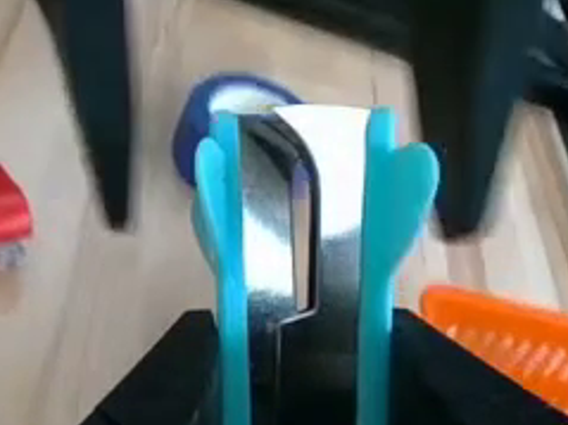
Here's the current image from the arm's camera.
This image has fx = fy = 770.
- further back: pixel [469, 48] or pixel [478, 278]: pixel [478, 278]
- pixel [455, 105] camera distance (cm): 11.4
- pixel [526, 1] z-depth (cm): 11.3
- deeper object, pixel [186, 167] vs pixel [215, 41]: pixel [215, 41]
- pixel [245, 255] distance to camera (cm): 9.4
